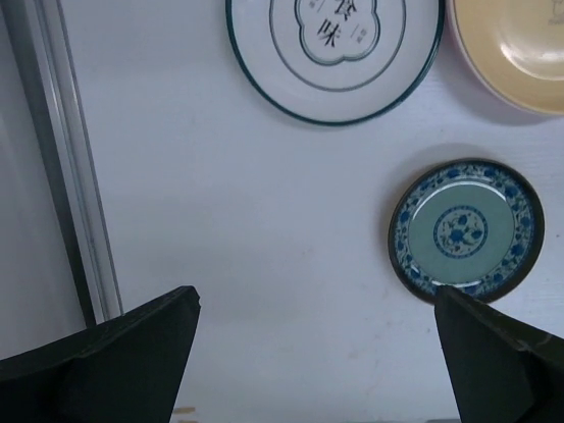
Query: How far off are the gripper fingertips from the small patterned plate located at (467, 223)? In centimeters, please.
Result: 28.3 centimeters, roughly.
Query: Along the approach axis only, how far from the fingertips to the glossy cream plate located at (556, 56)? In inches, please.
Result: 10.5 inches or so.
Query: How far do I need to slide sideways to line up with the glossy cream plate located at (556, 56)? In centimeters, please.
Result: For the glossy cream plate located at (556, 56): 20.5 centimeters right.
